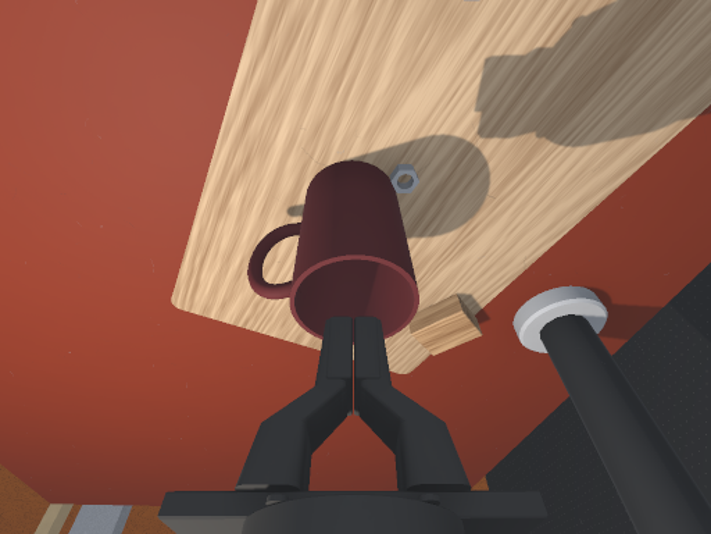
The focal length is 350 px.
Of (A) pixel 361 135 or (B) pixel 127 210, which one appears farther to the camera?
(B) pixel 127 210

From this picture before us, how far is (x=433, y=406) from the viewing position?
1.720ft

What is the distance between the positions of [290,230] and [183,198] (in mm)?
95

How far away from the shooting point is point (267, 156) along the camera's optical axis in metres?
0.266

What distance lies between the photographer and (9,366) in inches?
17.00

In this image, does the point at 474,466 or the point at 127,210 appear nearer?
the point at 127,210

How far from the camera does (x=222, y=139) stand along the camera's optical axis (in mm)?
257

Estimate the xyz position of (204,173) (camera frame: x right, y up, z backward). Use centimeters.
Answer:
(-11.7, 7.3, -27.4)

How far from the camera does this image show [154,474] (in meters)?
0.669

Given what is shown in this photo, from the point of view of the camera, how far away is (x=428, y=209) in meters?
0.300

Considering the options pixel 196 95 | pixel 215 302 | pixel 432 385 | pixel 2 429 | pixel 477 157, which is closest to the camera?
pixel 196 95

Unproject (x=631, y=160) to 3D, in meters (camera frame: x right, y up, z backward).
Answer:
(0.215, 0.083, -0.275)

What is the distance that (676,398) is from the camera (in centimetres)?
49.1

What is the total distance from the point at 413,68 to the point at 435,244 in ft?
0.485

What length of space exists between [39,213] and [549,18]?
0.403 meters

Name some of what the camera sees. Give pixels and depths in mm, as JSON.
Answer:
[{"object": "block", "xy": [445, 326], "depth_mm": 362}, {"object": "nut", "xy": [406, 185], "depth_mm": 279}, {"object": "mug", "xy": [338, 232], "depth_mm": 199}]

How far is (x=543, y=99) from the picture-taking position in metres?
0.244

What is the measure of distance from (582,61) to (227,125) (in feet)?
0.794
